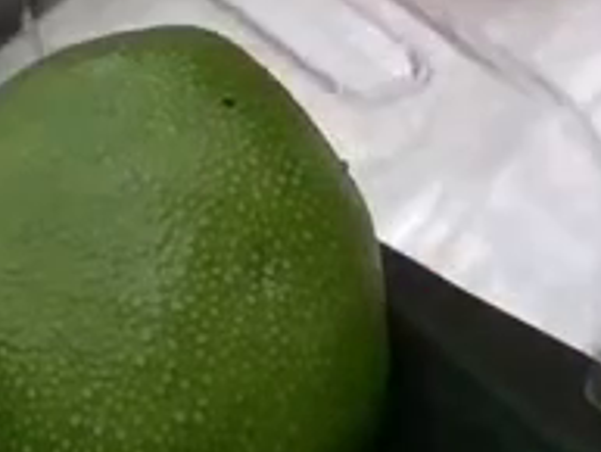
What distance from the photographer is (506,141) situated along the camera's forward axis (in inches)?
10.80

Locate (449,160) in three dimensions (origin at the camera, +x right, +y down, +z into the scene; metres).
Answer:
(0.036, -0.017, 0.272)

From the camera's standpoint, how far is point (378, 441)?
92 millimetres

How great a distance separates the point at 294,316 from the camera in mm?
83

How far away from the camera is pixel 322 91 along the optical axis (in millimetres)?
279

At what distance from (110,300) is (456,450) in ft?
0.094

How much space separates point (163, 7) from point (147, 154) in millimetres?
213

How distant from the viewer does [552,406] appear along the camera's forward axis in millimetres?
76

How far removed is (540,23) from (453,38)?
0.90 inches

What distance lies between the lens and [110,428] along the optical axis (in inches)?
3.06

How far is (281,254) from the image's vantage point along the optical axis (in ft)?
0.273

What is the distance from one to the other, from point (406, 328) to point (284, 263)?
0.044ft

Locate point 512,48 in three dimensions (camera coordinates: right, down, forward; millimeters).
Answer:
(54, -48, 284)

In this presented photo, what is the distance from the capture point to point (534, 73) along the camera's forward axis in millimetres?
281

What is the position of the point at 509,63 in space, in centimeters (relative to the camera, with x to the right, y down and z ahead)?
(5.3, -4.3, 28.3)

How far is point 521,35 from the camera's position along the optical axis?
0.286 metres
